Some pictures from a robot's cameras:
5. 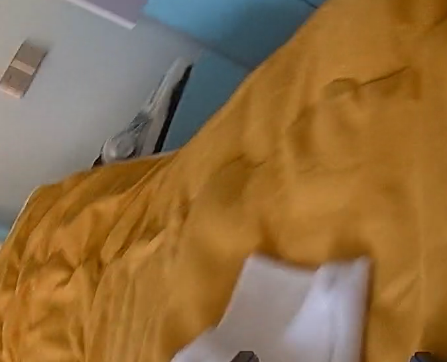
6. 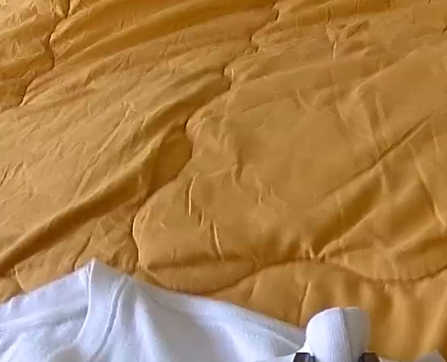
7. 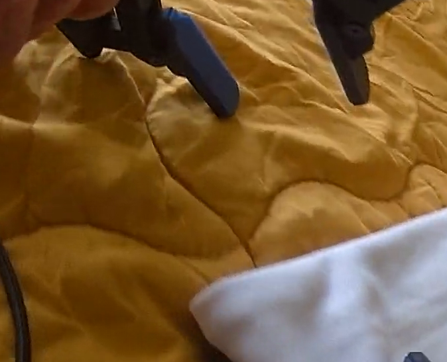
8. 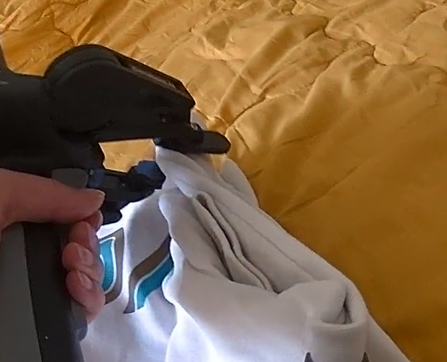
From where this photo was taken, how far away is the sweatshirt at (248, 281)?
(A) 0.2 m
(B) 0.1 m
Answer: (A)
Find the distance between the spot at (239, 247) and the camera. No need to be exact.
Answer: 0.2 m
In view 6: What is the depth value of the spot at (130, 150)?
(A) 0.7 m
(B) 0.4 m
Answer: (B)
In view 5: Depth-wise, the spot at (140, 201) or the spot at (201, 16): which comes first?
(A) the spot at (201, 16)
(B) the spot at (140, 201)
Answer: (B)
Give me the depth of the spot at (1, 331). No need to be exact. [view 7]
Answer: 0.1 m
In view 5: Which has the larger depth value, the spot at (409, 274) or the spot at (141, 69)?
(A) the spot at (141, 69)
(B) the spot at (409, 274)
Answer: (A)
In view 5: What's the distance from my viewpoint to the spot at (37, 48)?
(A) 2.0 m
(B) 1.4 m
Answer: (B)
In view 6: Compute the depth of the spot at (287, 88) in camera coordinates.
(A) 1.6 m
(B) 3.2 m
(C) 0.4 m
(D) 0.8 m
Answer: (C)
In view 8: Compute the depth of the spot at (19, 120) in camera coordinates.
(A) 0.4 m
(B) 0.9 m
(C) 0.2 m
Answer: (C)
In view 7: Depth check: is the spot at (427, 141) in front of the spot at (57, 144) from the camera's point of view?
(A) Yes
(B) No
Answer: (B)
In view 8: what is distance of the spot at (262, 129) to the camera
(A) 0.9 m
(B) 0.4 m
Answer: (B)
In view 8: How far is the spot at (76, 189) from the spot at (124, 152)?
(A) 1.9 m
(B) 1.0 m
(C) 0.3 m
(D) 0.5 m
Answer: (C)
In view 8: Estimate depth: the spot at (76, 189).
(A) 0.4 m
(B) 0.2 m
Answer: (B)
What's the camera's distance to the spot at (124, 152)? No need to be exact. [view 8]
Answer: 0.5 m
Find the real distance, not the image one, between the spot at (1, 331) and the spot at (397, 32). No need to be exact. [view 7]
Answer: 0.4 m
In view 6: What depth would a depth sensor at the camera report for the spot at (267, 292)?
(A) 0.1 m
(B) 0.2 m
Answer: (B)
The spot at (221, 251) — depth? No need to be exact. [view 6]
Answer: 0.3 m
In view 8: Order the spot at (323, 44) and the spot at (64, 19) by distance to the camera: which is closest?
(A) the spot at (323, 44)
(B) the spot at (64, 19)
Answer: (A)
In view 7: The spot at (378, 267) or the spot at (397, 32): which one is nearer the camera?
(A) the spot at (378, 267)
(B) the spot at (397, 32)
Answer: (A)
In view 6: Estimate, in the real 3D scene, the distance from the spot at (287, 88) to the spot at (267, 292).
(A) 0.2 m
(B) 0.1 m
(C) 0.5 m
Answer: (A)
